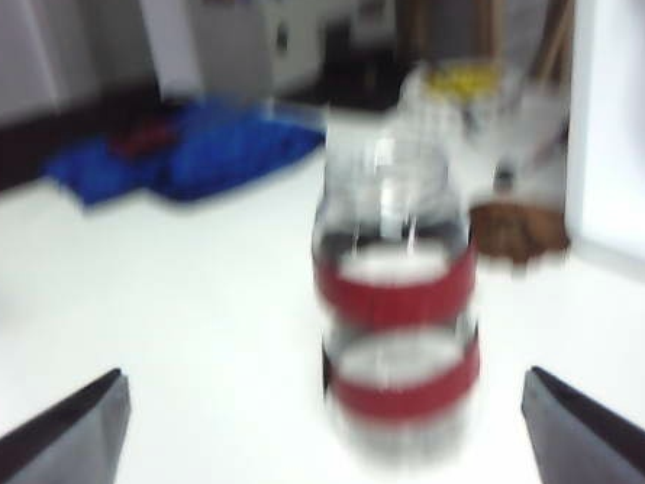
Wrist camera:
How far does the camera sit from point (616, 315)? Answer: ~35.4 cm
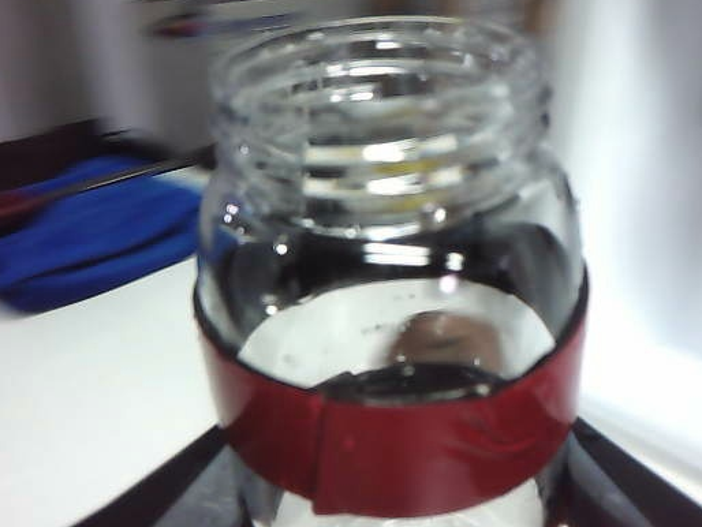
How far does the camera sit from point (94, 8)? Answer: ~194.7 cm
